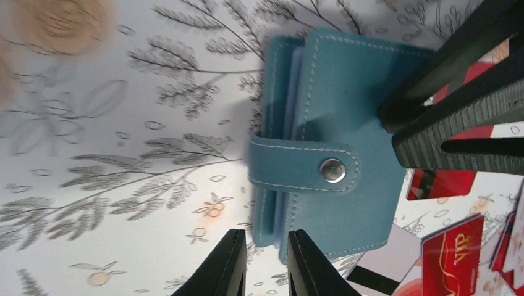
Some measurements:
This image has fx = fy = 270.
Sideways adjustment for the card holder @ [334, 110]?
Around 2.8 centimetres right.
